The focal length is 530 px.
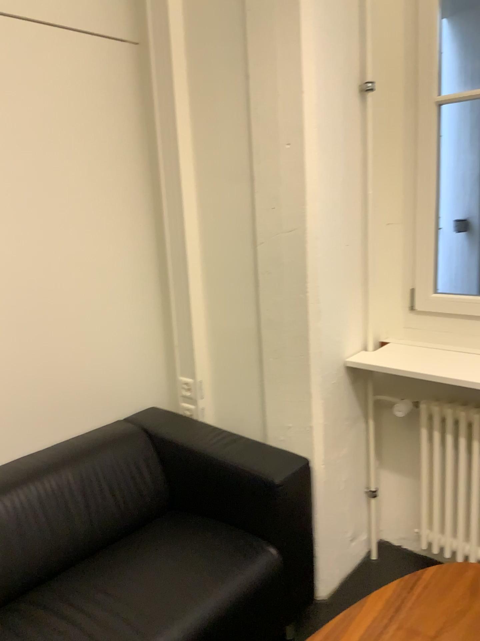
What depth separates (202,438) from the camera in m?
1.98

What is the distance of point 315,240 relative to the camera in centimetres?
179

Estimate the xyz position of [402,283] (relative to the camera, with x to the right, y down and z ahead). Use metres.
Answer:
(0.67, -0.12, 2.18)

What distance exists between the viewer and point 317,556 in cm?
196

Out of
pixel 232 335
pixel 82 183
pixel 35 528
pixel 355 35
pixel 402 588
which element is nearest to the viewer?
pixel 402 588

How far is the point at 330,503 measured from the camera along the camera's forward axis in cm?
197

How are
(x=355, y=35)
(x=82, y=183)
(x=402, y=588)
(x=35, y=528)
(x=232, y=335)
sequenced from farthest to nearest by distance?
(x=232, y=335) → (x=82, y=183) → (x=355, y=35) → (x=35, y=528) → (x=402, y=588)

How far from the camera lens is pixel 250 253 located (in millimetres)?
2014

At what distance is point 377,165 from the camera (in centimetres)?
199

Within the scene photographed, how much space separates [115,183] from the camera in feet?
6.95

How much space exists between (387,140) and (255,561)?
5.05 feet

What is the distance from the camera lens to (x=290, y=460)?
1781mm

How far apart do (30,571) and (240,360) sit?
1018 millimetres

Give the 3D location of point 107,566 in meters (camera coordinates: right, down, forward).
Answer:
(-0.43, 0.82, 1.73)

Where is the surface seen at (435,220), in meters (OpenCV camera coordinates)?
(0.80, -0.38, 2.17)

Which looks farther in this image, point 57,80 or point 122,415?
point 122,415

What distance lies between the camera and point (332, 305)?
186cm

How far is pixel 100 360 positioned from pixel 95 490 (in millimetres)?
522

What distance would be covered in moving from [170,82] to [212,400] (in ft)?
4.19

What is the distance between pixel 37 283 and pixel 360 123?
1.29 meters

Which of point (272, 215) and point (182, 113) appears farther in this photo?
point (182, 113)

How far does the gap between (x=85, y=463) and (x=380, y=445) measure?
1.16m
